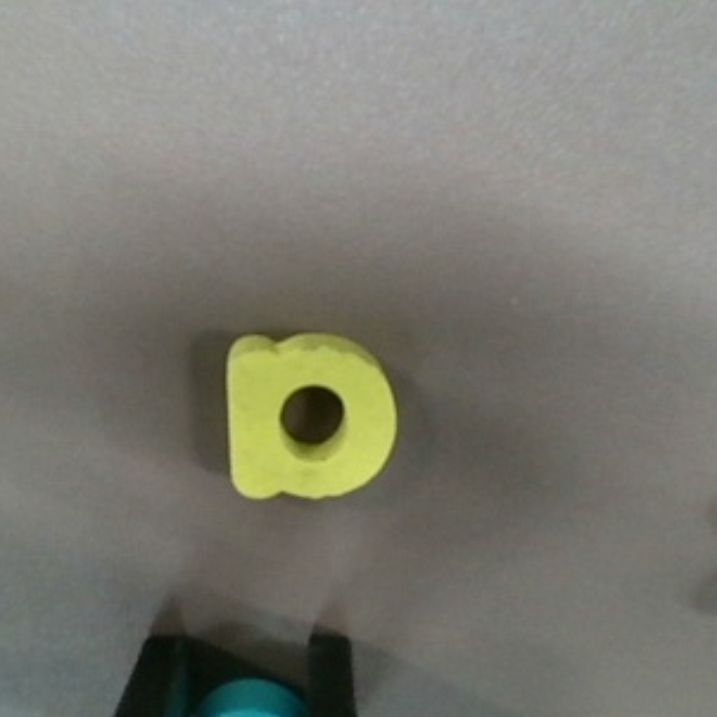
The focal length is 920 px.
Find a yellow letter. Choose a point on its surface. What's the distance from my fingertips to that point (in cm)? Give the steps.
Where the fingertips would meet: pixel (243, 690), depth ≈ 16.4 cm
Yellow letter: pixel (264, 369), depth ≈ 13.4 cm
Ahead = object depth - fingertip depth = 13.4 - 16.4 = -3.0 cm
Right of the fingertips ≈ 0.5 cm
Down from the fingertips ≈ -5.8 cm
Total distance = sqrt(ahead^2 + right^2 + down^2) = sqrt((-3.0)^2 + 0.5^2 + (-5.8)^2) = 6.5 cm
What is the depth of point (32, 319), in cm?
13.9
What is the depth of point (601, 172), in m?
0.134
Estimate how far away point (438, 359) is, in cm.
14.2
